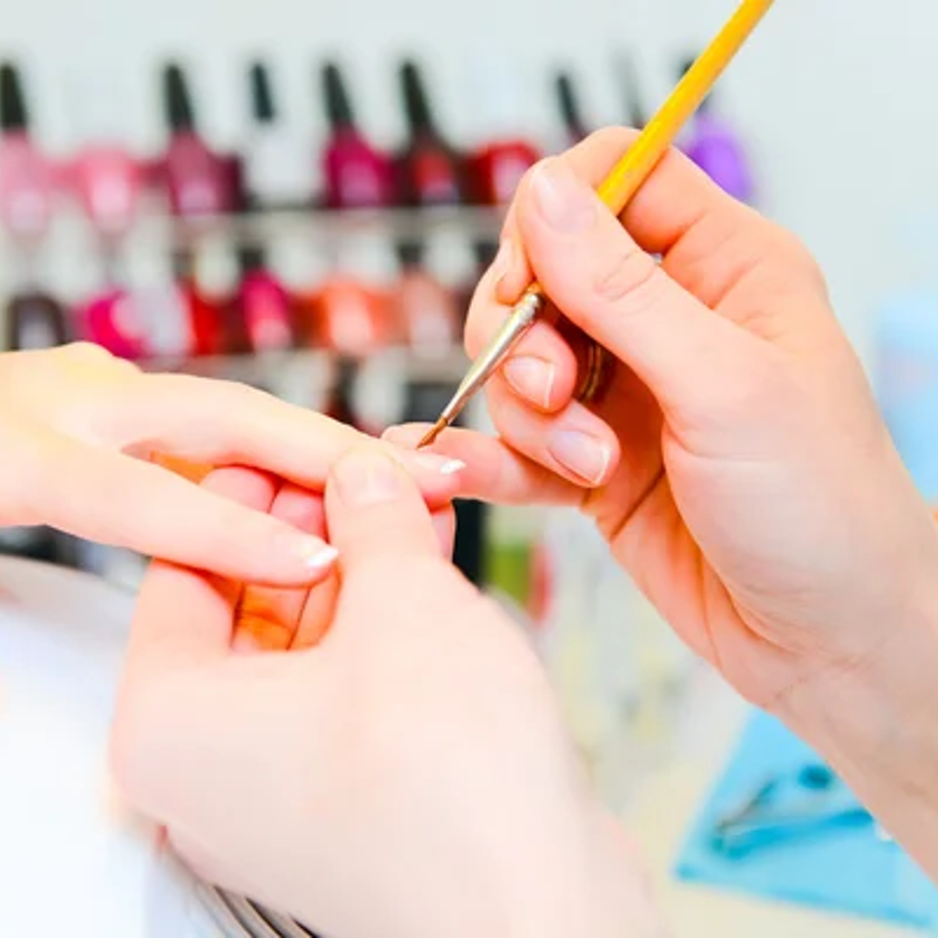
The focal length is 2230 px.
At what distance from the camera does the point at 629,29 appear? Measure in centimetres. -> 115.5
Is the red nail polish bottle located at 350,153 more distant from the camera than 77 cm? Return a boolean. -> true
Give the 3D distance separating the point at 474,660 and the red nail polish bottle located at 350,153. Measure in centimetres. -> 60.7
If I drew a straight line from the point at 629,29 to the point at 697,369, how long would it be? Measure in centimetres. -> 62.1
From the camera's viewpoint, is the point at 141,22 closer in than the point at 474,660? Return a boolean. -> false
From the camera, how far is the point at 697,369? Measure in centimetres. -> 57.0
